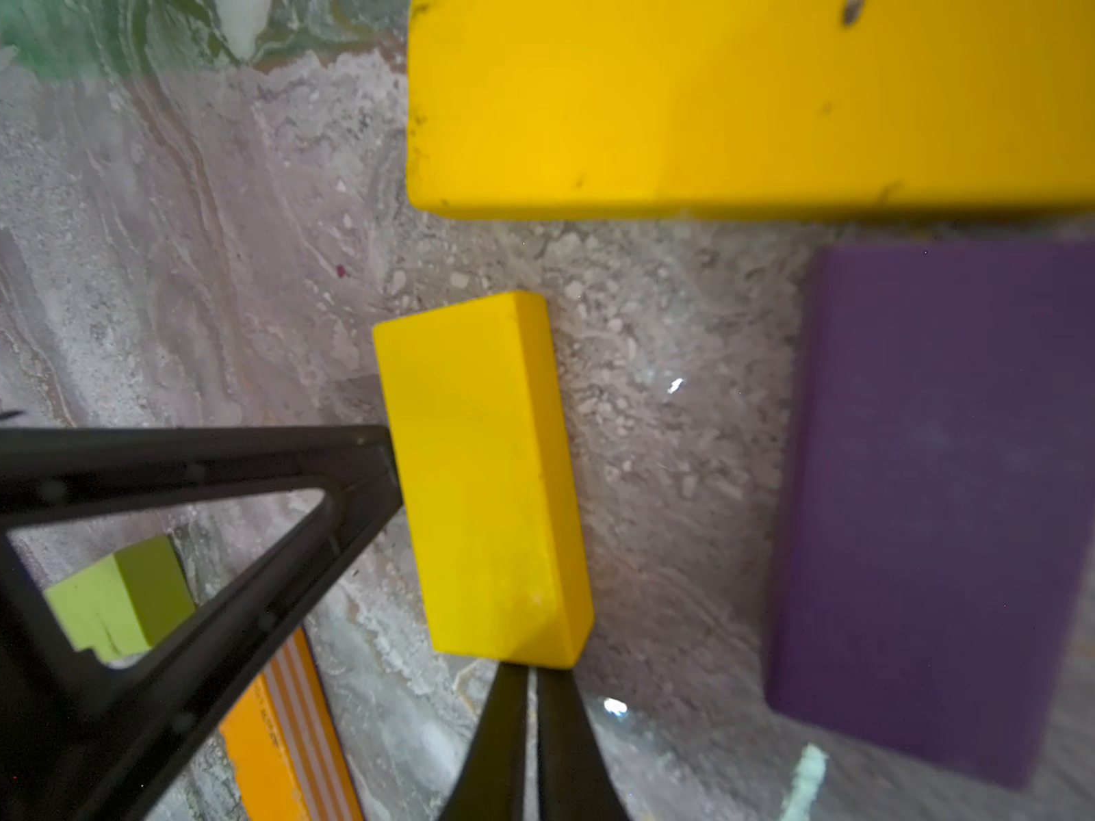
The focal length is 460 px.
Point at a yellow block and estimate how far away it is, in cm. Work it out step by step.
Location: (469, 383)
Edge pixels: (457, 305), (516, 662)
Size in the image = √((516 - 457)² + (662 - 305)²) = 362 px
Real size ≈ 5.9 cm
Depth = focal length × real size / size in the image = 460 × 5.9 / 362 = 7.5 cm
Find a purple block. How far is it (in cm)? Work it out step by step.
Location: (972, 352)
Edge pixels: (870, 741), (994, 243)
Size in the image = √((994 - 870)² + (741 - 243)²) = 513 px
Real size ≈ 5.9 cm
Depth = focal length × real size / size in the image = 460 × 5.9 / 513 = 5.3 cm
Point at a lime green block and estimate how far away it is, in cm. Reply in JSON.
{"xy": [123, 603], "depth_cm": 14.0}
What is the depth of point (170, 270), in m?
0.13
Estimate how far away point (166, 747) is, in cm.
6.6
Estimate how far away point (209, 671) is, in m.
0.07
